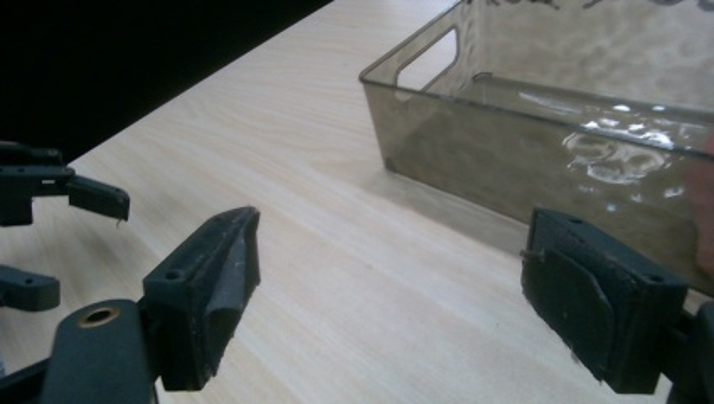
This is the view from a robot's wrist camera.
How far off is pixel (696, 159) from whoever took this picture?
Pixel (696, 159) lies at roughly 5.2 inches from the camera.
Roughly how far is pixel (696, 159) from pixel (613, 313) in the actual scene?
The segment joining pixel (696, 159) and pixel (613, 313) has a length of 4.1 inches.
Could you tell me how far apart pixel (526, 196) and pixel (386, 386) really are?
Taking depth into account, pixel (526, 196) and pixel (386, 386) are 4.9 inches apart.
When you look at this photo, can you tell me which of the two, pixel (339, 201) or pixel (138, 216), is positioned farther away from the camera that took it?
For pixel (339, 201) versus pixel (138, 216), the deeper object is pixel (138, 216).
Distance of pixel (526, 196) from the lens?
The distance from the camera to pixel (526, 196) is 7.9 inches.
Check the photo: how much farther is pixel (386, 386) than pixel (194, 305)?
Compared with pixel (194, 305), pixel (386, 386) is farther from the lens by 4.3 inches.
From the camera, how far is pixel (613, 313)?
From where the picture was taken, pixel (613, 313) is about 2.7 inches away.
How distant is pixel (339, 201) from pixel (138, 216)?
Pixel (138, 216) and pixel (339, 201) sit about 7.2 inches from each other.
